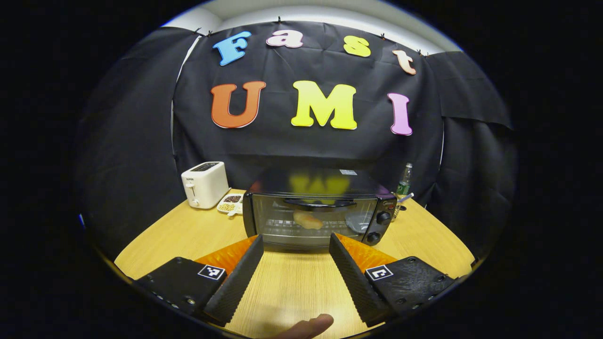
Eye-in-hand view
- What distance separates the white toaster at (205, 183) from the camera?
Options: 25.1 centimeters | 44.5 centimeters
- 44.5 centimeters
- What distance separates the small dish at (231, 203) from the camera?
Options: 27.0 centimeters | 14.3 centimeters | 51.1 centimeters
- 51.1 centimeters
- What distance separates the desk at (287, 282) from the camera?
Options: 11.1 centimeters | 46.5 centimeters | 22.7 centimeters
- 22.7 centimeters
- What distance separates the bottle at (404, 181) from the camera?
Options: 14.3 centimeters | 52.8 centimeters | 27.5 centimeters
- 52.8 centimeters
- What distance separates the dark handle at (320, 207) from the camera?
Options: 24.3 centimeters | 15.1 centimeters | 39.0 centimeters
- 24.3 centimeters
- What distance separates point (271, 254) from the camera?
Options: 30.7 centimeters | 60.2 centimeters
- 30.7 centimeters
